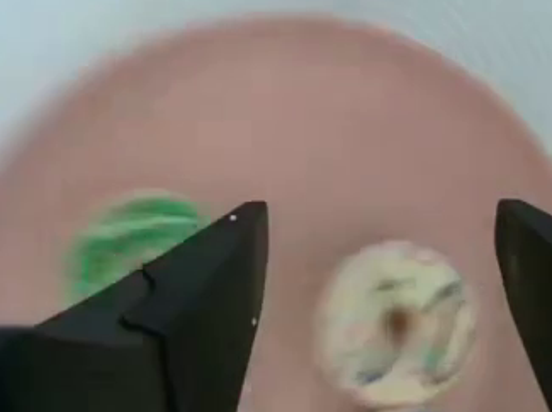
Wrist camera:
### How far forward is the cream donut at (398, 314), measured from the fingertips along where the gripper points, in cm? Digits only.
4.7

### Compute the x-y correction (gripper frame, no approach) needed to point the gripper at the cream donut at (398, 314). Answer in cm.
0.9 to the right and 5.6 down

